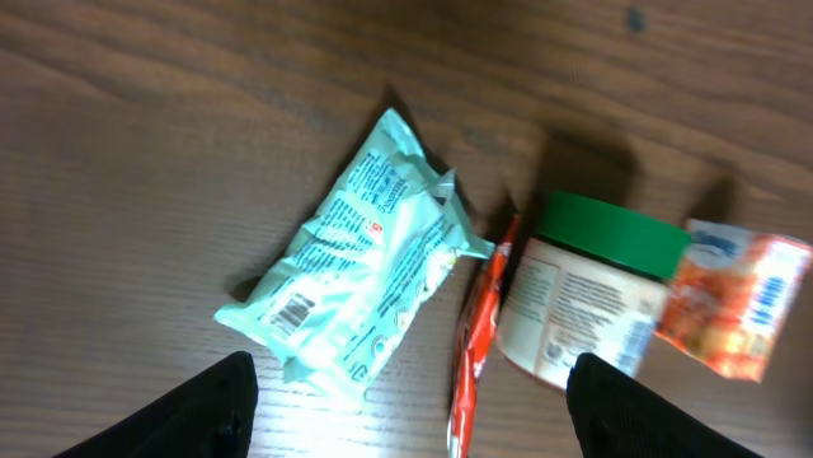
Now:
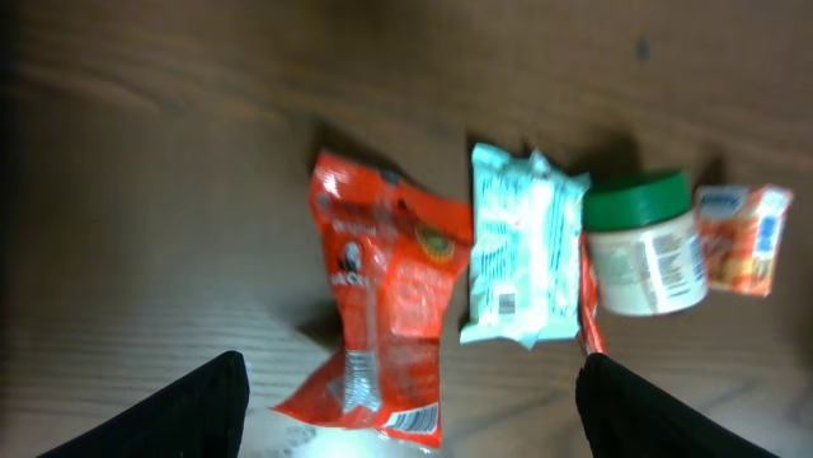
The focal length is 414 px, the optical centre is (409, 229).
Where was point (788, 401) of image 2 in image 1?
out of view
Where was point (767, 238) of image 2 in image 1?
[766, 307]
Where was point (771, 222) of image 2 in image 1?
[776, 286]
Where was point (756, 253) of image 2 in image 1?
[746, 325]
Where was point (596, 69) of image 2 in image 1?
[564, 45]
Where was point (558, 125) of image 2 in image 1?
[500, 120]
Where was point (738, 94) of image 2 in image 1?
[771, 96]
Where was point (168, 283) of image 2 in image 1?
out of view
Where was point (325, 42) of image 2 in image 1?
out of view
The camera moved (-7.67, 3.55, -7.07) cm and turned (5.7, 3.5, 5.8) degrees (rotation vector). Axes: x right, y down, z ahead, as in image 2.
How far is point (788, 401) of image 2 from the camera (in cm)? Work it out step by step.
Match in image 1: out of view, so can't triangulate
Estimated depth ≈ 36.5 cm
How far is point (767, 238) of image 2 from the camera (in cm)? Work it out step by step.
Match in image 1: (766, 307)
Lens distortion: small
Corrected for the turn = (766, 307) rotated by (-5.7, -3.5, -5.8) degrees = (738, 311)
Shift in y = 311 − 238 = 73 px
Pixels from centre = 311 − 229 = 82 px
Depth = (focal length × move down − pixels from centre × move ahead) ÷ shift = (414 × 3.55 − 82 × (-7.07)) ÷ 73 = (1469.7 − (-579.74)) ÷ 73 = 2049.44 ÷ 73 = 28.1 cm
